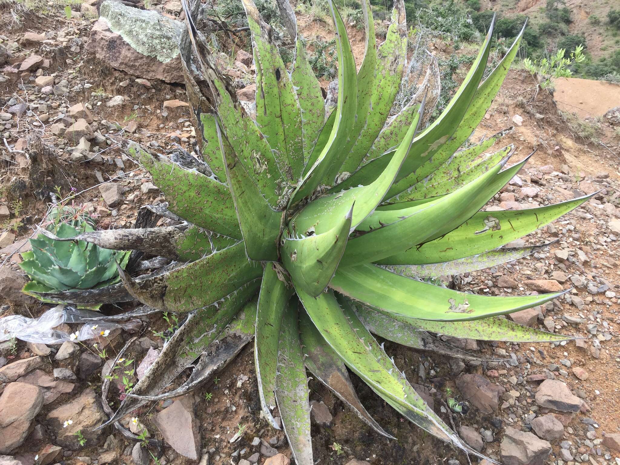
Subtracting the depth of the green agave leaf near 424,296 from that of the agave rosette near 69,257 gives 0.3 m.
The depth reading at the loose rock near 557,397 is 1.3 m.
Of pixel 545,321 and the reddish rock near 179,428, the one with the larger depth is pixel 545,321.
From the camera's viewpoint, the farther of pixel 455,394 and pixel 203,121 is pixel 455,394.
